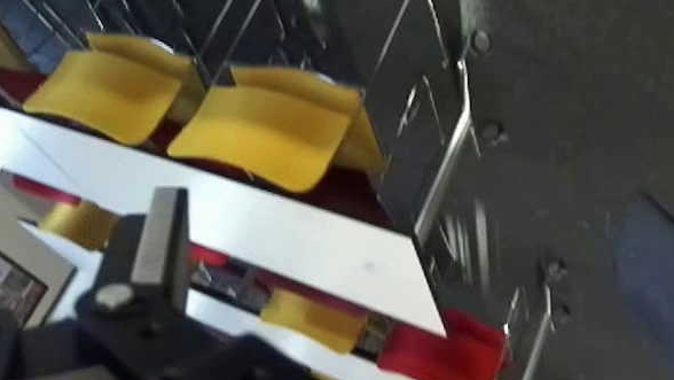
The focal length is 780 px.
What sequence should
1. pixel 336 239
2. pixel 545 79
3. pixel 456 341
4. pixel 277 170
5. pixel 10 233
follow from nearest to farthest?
1. pixel 277 170
2. pixel 336 239
3. pixel 545 79
4. pixel 456 341
5. pixel 10 233

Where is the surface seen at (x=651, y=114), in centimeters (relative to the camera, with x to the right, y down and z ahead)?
(91.4, -22.8, 241.5)

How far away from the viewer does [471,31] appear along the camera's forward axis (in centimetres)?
239.4

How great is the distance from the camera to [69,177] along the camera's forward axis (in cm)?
303.1

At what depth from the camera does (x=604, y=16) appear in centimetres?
211.4

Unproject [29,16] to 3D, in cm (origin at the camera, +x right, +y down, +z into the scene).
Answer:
(-150.1, -84.3, 363.7)

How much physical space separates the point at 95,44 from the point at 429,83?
113.6 cm

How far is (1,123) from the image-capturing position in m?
2.760

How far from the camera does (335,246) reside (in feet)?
7.647

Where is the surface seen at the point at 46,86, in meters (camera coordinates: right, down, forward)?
(-0.907, -0.320, 2.350)

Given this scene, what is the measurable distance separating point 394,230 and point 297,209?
302 millimetres

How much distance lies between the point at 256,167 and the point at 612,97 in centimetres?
112.2

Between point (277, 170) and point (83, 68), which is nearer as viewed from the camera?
point (277, 170)

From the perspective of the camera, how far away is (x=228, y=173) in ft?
7.355

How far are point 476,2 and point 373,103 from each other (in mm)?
830

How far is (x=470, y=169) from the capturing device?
319.4cm

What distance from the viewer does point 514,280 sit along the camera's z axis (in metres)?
4.080

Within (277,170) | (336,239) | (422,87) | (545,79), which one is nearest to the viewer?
(277,170)

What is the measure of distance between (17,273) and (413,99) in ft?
12.011

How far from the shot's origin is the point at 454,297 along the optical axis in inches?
184.36

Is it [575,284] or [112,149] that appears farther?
[575,284]

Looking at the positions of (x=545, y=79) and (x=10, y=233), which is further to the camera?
(x=10, y=233)

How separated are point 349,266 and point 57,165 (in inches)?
49.71
